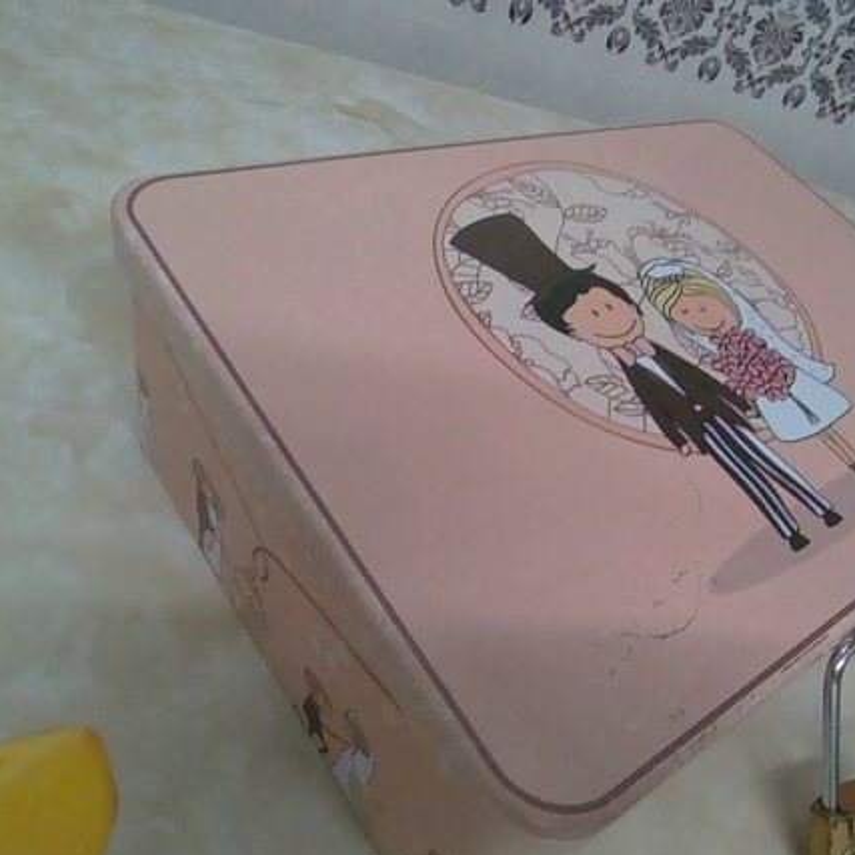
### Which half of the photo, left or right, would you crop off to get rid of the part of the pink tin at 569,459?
right

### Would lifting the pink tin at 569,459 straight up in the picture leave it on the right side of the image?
yes

